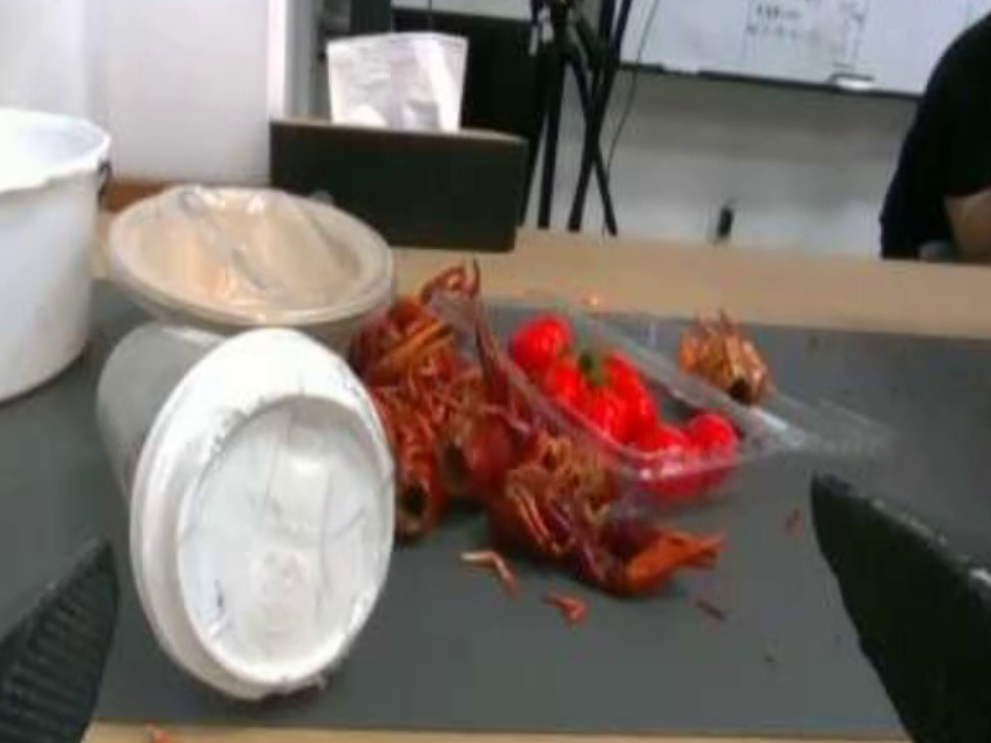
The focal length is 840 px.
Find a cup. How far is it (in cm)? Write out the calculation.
Position in the image: (245, 516)
Edges: (129, 514), (393, 514)
Apparent size = 393 - 129 = 264 px
Physical size ≈ 8.1 cm
Distance from the camera = focal length · physical size / apparent size = 840 · 8.1 / 264 = 25.8 cm
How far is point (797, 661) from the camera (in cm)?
30.9
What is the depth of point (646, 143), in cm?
293.3
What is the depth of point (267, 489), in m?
0.248
